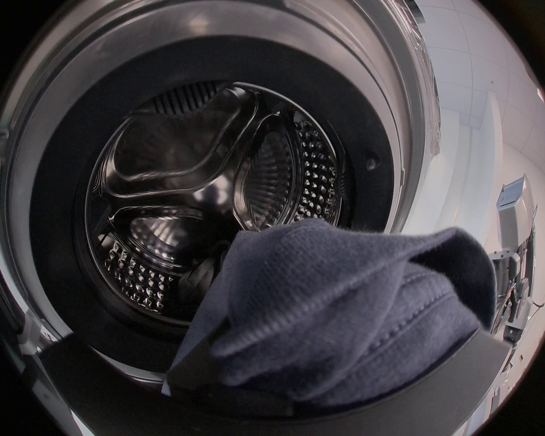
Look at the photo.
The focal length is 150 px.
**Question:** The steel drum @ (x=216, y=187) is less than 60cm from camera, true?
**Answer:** yes

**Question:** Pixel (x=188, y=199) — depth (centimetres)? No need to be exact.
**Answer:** 29cm

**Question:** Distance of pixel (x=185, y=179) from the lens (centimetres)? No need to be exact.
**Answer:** 27cm

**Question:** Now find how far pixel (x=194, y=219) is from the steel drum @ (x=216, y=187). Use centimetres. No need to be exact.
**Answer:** 9cm

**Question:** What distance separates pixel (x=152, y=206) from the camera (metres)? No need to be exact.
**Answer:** 0.26m

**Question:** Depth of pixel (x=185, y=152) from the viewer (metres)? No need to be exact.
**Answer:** 0.26m

